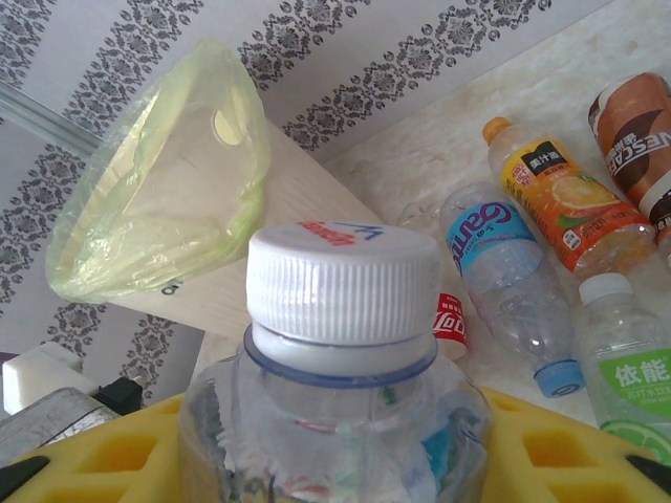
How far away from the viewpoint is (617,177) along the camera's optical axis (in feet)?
1.05

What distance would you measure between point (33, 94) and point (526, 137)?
0.78 metres

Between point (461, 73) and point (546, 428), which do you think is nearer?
point (546, 428)

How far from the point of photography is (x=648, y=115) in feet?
0.99

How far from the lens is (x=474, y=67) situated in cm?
54.1

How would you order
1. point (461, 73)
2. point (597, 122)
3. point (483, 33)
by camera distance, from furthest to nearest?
point (461, 73) > point (483, 33) > point (597, 122)

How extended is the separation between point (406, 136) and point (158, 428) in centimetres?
58.7

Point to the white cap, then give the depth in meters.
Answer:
(341, 283), 0.059 meters

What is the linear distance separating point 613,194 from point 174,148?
33.2 centimetres

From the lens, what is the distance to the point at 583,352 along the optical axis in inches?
10.80

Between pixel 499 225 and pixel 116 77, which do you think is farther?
pixel 116 77

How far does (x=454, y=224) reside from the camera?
0.38 m

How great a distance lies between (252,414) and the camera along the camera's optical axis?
0.203ft

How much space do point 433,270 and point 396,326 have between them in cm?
1.2

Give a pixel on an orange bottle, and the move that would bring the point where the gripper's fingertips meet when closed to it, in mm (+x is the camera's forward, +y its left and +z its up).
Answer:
(561, 199), offset (228, -176, 80)

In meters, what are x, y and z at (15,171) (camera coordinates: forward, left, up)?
(0.687, 0.540, 0.143)

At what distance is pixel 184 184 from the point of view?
12.07 inches

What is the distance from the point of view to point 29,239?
2.228ft

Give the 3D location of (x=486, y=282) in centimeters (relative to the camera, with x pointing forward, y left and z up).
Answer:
(33.9, -12.4, -2.2)
